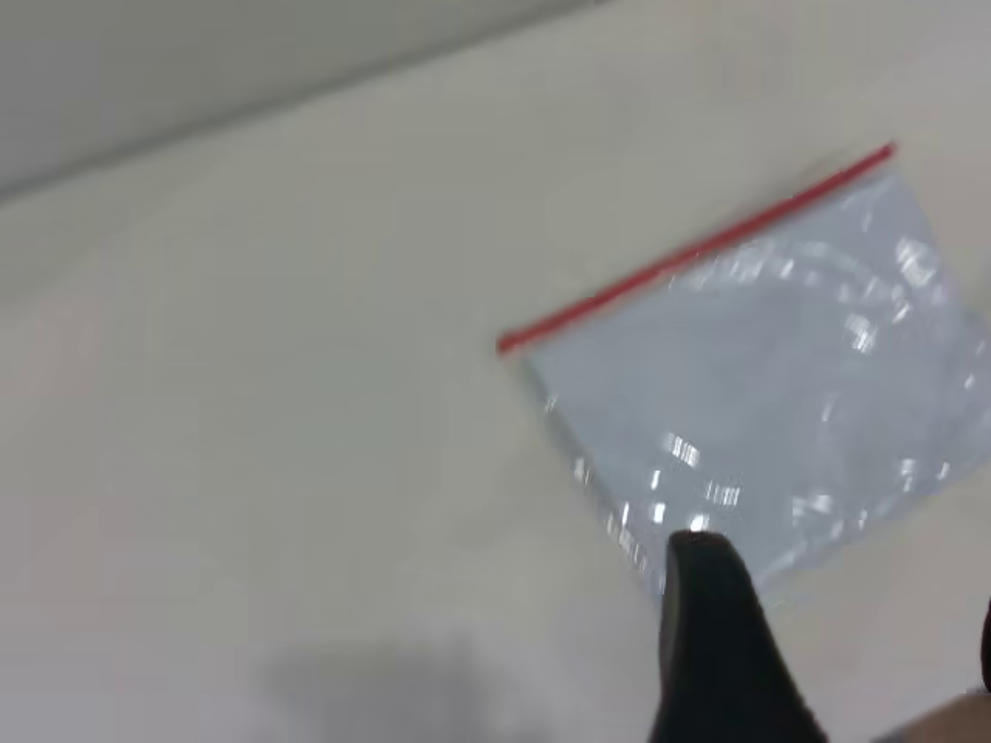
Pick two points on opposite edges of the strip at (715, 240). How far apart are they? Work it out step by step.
Real size: about 33.7 cm
Edges: (498, 349), (893, 153)
Size in the image = sqrt((893 - 498)^2 + (349 - 153)^2) = 441 px
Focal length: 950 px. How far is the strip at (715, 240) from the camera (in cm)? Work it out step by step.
Depth = focal length * real size / size in the image = 950 * 33.7 / 441 = 72.6 cm
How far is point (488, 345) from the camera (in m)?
0.664
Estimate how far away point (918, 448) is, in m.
0.659
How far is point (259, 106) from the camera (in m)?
0.677
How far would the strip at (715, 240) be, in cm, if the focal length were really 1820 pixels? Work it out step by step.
Depth = focal length * real size / size in the image = 1820 * 33.7 / 441 = 139.1 cm
